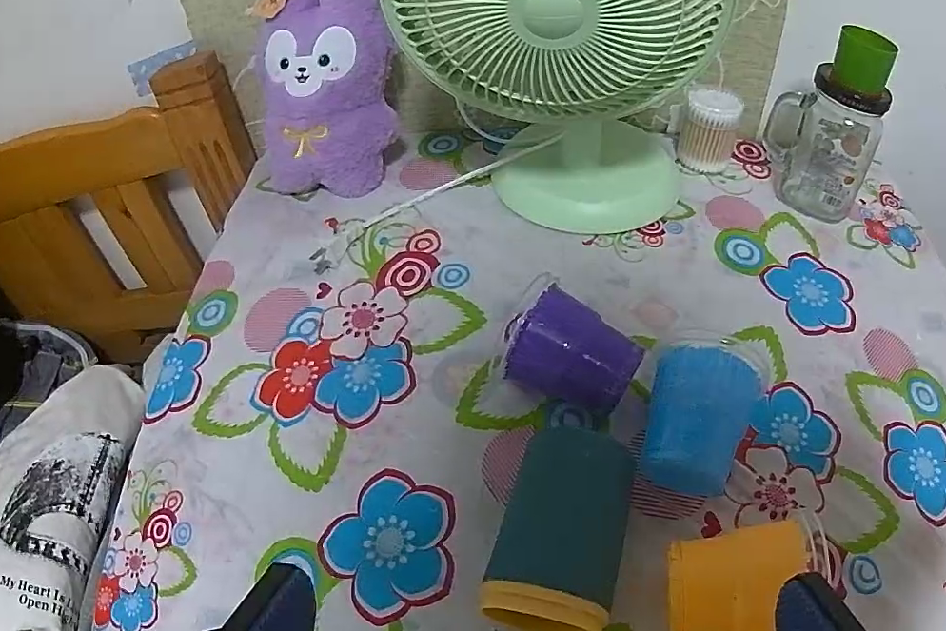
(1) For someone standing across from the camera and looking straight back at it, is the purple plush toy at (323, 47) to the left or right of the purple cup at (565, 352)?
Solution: Right
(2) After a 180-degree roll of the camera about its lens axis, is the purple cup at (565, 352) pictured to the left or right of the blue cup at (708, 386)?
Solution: Right
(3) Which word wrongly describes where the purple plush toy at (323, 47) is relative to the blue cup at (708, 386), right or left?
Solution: Right
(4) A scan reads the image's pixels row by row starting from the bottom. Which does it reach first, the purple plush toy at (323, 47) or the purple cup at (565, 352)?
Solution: The purple cup
